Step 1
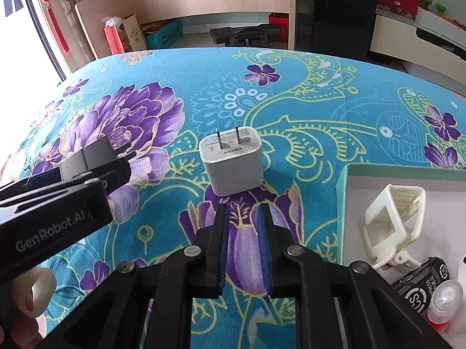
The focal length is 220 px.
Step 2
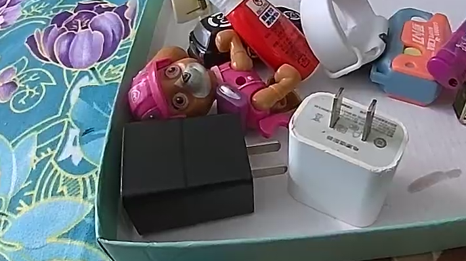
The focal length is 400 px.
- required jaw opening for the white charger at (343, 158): 4.0 centimetres
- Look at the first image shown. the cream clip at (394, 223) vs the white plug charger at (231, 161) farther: the white plug charger
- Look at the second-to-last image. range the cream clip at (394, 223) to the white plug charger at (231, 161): 10.3 centimetres
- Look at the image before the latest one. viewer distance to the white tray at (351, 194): 14.8 centimetres
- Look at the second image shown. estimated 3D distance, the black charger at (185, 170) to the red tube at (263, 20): 8.6 centimetres
